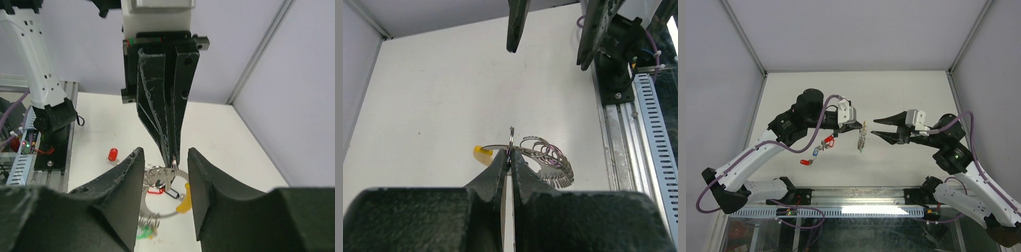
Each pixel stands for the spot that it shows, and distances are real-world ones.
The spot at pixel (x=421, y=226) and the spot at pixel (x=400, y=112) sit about 65.6 centimetres from each other.
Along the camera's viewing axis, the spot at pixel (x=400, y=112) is 60.4 centimetres out.
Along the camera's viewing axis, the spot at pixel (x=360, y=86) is 67.5 centimetres out.
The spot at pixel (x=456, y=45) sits 65.1 centimetres from the camera.
